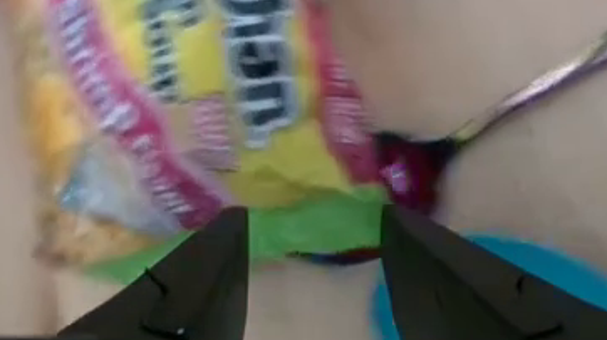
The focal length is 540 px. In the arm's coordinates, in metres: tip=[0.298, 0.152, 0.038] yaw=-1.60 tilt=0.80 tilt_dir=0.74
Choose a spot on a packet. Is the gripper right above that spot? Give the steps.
Packet: pixel (197, 116)
Spot straight below the gripper: (339, 226)
Offset right in the picture ≈ -0.024 m
Offset up in the picture ≈ 0.023 m
Picture right, in the arm's axes = (cos(yaw), sin(yaw)) = (cos(-1.60), sin(-1.60)) = (-0.029, -1.000)
Picture up, in the arm's axes = (-sin(yaw), cos(yaw)) = (1.000, -0.029)
Move = offset right * picture right + offset up * picture up = -0.024 * (-0.029, -1.000) + 0.023 * (1.000, -0.029) = (0.024, 0.023) m
Target = tip + move = (0.298, 0.152) + (0.024, 0.023) = (0.322, 0.175) m
Distance to move = sqrt(0.024^2 + 0.023^2) = 0.033 m
Lined up (within 0.02 m)? 0.033 >= 0.02, so no
